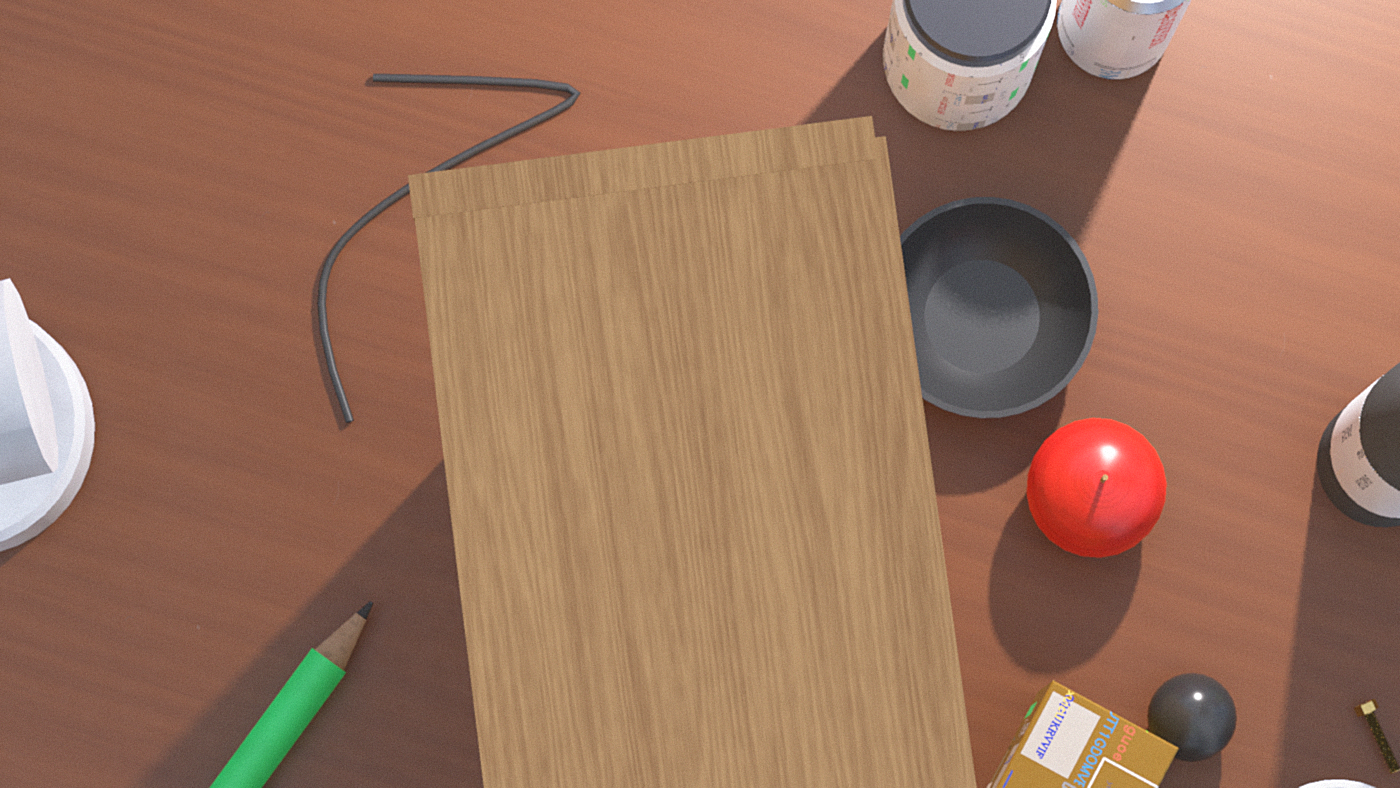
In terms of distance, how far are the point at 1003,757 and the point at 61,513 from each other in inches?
17.40

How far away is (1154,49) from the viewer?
1734 millimetres

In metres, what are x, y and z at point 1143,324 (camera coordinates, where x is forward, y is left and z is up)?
(1.767, -0.204, 0.032)

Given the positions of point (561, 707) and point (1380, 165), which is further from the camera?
point (1380, 165)

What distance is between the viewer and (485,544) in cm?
122.3

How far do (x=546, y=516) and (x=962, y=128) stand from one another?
1.947 feet

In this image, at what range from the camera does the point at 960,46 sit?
64.84 inches

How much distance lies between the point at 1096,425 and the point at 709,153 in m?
0.513

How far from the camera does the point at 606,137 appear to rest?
178.0 cm

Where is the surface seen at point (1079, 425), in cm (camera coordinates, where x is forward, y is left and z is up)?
(171.7, -17.0, -1.4)

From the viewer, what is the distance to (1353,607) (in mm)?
1748

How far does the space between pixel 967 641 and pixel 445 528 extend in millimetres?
243

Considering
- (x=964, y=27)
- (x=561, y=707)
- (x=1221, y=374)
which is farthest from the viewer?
(x=1221, y=374)

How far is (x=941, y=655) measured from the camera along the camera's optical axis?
121.8 centimetres

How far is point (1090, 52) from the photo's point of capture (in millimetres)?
1746

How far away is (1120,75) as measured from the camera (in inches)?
69.72

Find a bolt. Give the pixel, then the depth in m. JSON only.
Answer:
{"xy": [1377, 732], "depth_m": 1.733}
